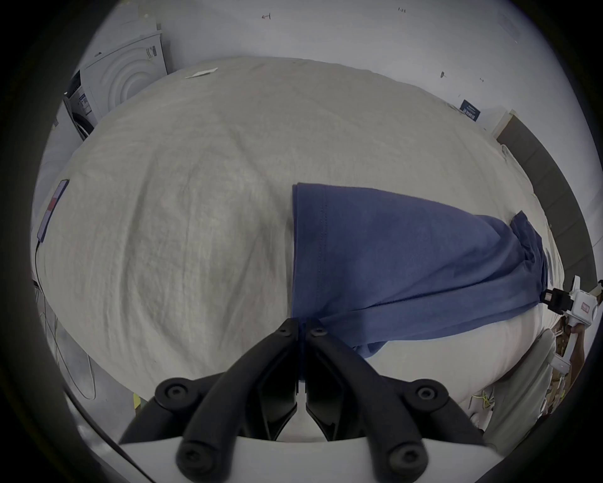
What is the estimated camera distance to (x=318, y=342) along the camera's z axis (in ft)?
0.255

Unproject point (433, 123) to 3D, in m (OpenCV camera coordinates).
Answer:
(0.344, -0.312, 0.313)

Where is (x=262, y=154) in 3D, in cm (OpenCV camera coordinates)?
(-4.3, -9.5, 17.6)

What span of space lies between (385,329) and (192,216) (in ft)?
0.609

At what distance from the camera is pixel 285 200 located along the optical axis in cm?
15.3

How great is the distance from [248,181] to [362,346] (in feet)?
0.566

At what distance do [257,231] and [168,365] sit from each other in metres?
0.131

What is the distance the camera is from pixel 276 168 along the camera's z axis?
0.169m

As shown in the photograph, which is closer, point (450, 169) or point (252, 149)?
point (252, 149)

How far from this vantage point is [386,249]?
0.132 m

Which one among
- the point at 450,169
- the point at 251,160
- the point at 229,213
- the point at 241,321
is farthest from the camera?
the point at 450,169

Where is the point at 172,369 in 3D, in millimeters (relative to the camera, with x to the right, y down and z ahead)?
(-97, 95, 86)

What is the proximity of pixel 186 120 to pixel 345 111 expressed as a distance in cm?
26.3

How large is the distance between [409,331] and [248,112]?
331 mm

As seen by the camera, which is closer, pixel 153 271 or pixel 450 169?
pixel 153 271

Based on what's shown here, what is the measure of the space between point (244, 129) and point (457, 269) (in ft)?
0.994

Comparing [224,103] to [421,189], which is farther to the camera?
[224,103]

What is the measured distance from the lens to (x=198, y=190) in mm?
150

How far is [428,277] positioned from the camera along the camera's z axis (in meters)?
0.135

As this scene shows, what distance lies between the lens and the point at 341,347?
0.073 meters

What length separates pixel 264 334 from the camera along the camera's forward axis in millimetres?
108

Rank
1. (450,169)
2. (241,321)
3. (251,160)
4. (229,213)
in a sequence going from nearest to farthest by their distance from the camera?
1. (241,321)
2. (229,213)
3. (251,160)
4. (450,169)

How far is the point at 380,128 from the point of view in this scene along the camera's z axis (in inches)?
9.16
